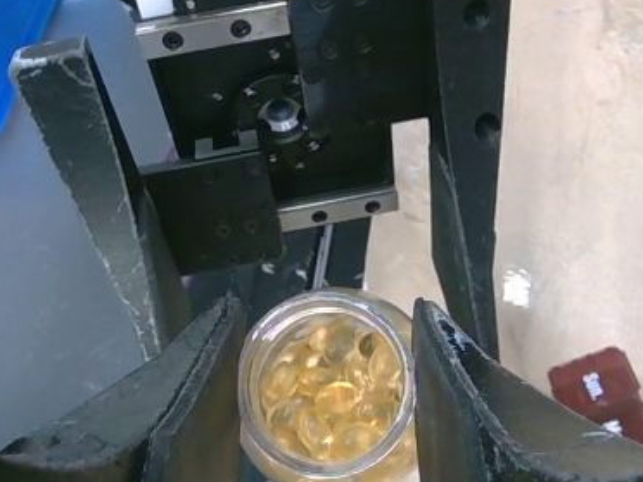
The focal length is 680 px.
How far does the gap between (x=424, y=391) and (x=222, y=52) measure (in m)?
0.123

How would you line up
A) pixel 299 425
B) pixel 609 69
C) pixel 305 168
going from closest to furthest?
pixel 299 425 < pixel 305 168 < pixel 609 69

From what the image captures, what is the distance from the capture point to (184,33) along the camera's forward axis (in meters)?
0.196

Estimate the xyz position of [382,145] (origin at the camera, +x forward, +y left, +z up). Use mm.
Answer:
(222, -20, 31)

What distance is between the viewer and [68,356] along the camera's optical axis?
1.772ft

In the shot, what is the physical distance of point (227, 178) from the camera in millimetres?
212

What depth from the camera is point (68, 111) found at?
0.596 ft

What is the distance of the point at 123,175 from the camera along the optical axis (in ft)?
0.628

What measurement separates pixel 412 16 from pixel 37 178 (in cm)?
58.4

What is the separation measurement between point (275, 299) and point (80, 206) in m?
0.289

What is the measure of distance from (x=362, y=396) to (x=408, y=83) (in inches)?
3.58

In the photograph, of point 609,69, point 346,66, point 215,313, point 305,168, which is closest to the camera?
point 215,313

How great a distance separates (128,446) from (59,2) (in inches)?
35.37

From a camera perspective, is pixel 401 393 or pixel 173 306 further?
pixel 173 306

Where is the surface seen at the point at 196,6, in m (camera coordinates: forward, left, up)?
(0.196, 0.036, 0.068)

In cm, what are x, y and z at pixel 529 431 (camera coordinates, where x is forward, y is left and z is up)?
(7.7, -2.4, -2.2)

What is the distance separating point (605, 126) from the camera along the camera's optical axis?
42.3 cm

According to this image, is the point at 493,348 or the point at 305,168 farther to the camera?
the point at 305,168

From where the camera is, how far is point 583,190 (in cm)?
40.9

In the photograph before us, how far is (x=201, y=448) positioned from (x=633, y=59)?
43.4 cm

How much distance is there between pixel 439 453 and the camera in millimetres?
106

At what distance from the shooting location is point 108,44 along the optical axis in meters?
0.746

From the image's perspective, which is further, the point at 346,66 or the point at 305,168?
the point at 305,168
